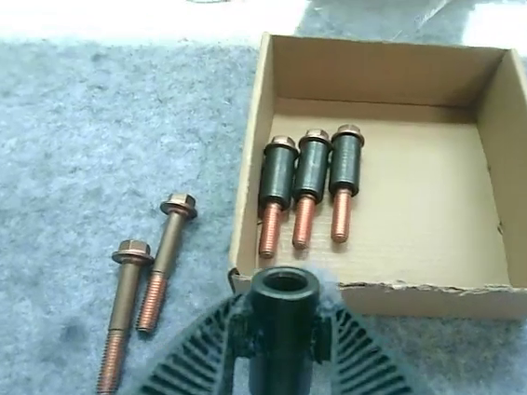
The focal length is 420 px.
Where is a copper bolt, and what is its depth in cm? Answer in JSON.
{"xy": [132, 253], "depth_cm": 21.2}
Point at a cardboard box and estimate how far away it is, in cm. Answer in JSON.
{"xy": [461, 230], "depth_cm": 24.5}
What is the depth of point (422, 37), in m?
0.327
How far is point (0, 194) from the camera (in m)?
0.243
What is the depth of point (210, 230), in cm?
23.9
